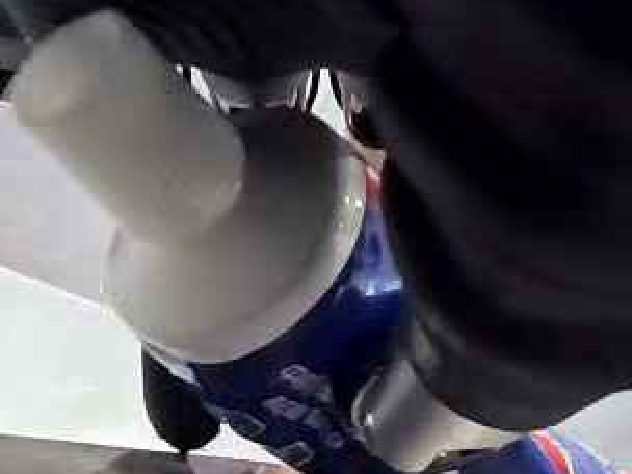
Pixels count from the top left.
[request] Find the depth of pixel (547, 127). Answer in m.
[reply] 0.054 m
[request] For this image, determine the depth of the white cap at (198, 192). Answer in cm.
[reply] 8.8 cm
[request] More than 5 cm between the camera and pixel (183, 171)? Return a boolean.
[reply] true
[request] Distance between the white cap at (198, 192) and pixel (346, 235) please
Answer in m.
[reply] 0.022 m
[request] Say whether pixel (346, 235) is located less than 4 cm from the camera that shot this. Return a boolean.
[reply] false
